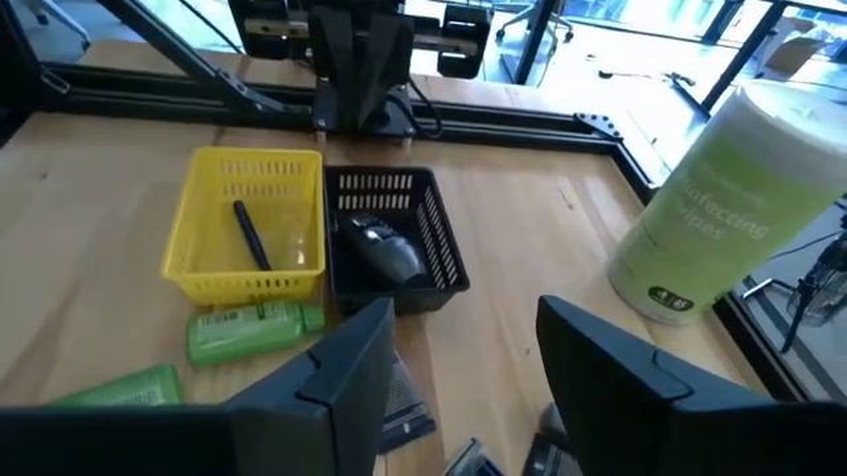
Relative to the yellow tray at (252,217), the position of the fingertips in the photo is lower.
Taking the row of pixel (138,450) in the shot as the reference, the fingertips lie above it.
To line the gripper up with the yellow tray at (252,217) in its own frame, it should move 7.4in to the left and 2.9in down.
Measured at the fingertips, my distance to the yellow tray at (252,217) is 14.4in.
